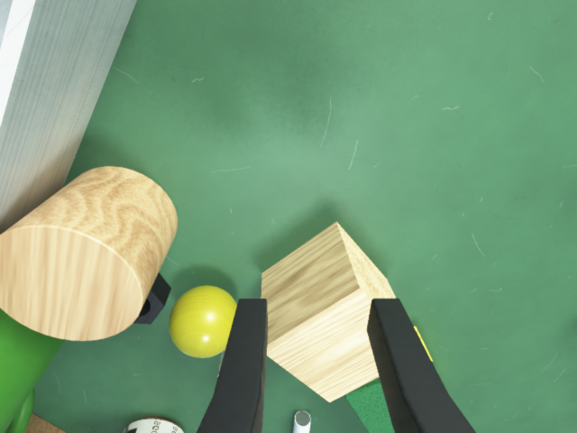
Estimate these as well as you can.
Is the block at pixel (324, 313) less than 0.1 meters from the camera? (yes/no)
No
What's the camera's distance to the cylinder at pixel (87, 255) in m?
About 0.130 meters
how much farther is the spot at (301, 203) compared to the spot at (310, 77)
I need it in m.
About 0.033 meters
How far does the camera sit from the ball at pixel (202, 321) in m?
About 0.186 meters
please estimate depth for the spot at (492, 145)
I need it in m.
About 0.182 meters
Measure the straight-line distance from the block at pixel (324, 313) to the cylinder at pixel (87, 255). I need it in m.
About 0.103 meters
